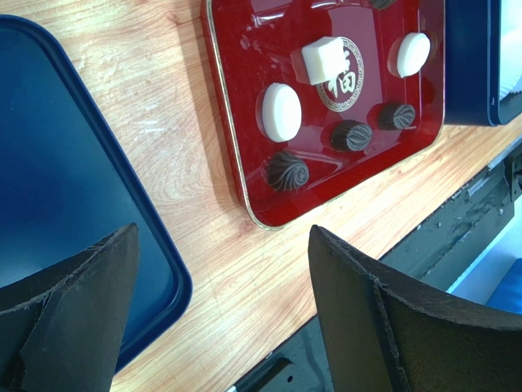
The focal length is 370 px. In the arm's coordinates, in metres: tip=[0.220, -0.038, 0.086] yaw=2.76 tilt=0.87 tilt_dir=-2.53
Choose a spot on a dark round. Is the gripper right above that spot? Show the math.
Dark round: at (288, 171)
Going straight down, the gripper lands at: (153, 202)
Error right in the image ≈ 0.095 m
Error up in the image ≈ 0.012 m
Image right, in the arm's axes = (cos(yaw), sin(yaw)) = (cos(2.76), sin(2.76)) = (-0.928, 0.372)
Image up, in the arm's axes = (-sin(yaw), cos(yaw)) = (-0.372, -0.928)
Move = error right · image right + error up · image up = 0.095 · (-0.928, 0.372) + 0.012 · (-0.372, -0.928) = (-0.093, 0.024) m
New position = tip + move = (0.220, -0.038) + (-0.093, 0.024) = (0.127, -0.014) m
Distance to move = √((-0.093)² + 0.024²) = 0.096 m
Lined up (within 0.02 m)? 0.096 ≥ 0.02, so no
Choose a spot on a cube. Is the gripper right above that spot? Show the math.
Cube: at (323, 60)
Going straight down, the gripper lands at: (153, 202)
Error right in the image ≈ 0.123 m
Error up in the image ≈ 0.088 m
Image right, in the arm's axes = (cos(yaw), sin(yaw)) = (cos(2.76), sin(2.76)) = (-0.928, 0.372)
Image up, in the arm's axes = (-sin(yaw), cos(yaw)) = (-0.372, -0.928)
Move = error right · image right + error up · image up = 0.123 · (-0.928, 0.372) + 0.088 · (-0.372, -0.928) = (-0.147, -0.036) m
New position = tip + move = (0.220, -0.038) + (-0.147, -0.036) = (0.073, -0.074) m
Distance to move = √((-0.147)² + (-0.036)²) = 0.151 m
Lined up (within 0.02 m)? 0.151 ≥ 0.02, so no
